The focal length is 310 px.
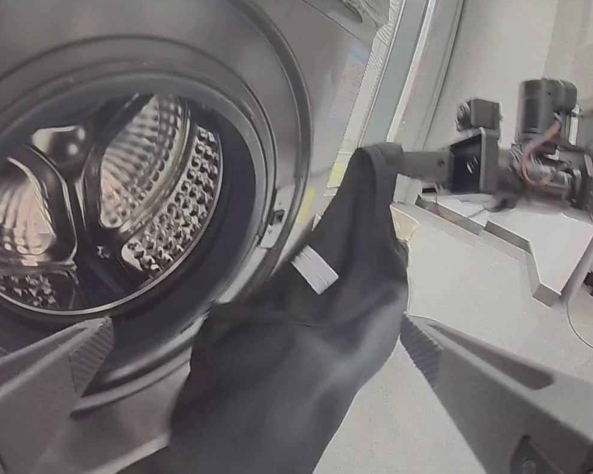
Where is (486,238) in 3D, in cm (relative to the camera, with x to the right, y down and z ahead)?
(152.7, 6.8, 236.7)

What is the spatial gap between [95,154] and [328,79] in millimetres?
379

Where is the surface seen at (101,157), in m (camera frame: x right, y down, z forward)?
(-0.318, -0.119, 0.433)

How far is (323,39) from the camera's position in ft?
0.921

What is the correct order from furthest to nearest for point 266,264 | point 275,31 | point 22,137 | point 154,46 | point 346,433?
point 346,433 > point 266,264 > point 275,31 > point 154,46 > point 22,137

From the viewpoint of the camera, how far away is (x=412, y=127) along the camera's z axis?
2044 millimetres

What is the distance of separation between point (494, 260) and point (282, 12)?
2231mm

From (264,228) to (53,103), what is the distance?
0.966 feet

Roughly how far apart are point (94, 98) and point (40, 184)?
354 mm

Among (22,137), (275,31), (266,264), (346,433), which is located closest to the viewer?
(22,137)

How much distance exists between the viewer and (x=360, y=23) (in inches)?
12.30

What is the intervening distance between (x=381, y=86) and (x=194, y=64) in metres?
2.027

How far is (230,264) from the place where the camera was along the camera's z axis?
387 mm

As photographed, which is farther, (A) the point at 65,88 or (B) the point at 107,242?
(B) the point at 107,242

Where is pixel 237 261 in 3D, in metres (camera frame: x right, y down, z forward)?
(-0.073, 0.032, 0.387)

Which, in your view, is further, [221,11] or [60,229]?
[60,229]

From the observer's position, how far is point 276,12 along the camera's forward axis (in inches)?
8.52

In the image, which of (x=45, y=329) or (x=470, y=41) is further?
(x=470, y=41)

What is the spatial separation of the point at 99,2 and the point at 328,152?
33.3 cm

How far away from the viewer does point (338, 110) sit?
37.7 cm

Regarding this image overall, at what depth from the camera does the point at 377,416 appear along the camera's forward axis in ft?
2.399

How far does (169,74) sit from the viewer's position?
0.603 ft

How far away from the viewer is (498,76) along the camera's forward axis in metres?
1.827
